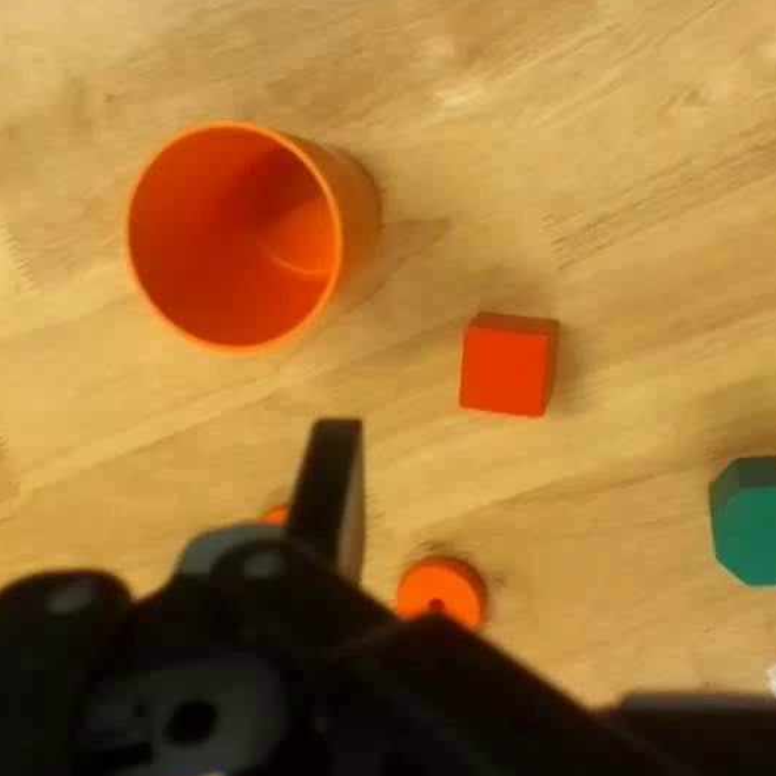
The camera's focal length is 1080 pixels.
Using only one horizontal arrow key, which one, left or right, walks a crosshair from the green block @ (769, 536) onto the orange block @ (507, 374)?
left
Would the green block @ (769, 536) be left of centre in a horizontally flipped copy of this image?
yes
